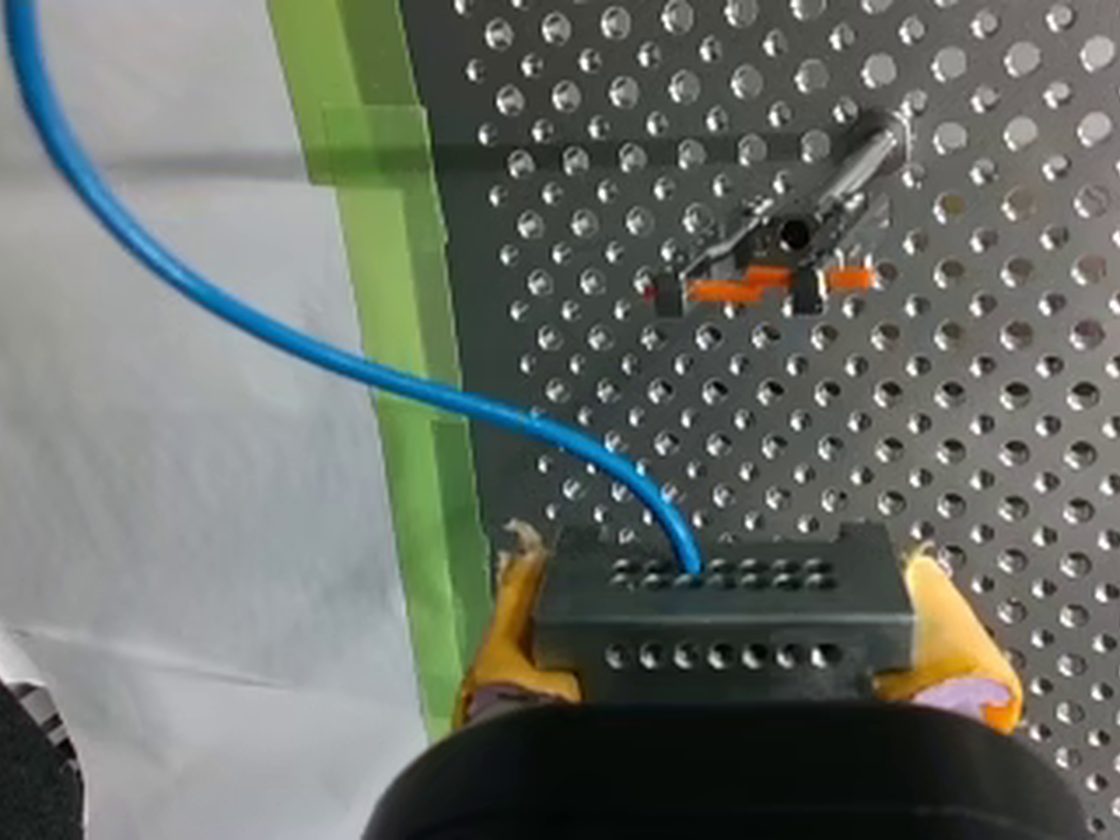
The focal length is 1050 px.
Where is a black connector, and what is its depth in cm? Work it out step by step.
Position in the image: (722, 607)
Edges: (536, 617), (911, 612)
Apparent span = sqrt((911 - 536)^2 + (617 - 612)^2) = 375 px
True span: about 4.0 cm
Distance = focal length * true span / apparent span = 1050 * 4.0 / 375 = 11.2 cm
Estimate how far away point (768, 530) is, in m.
0.383
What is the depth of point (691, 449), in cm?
37.9
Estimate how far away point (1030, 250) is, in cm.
31.7
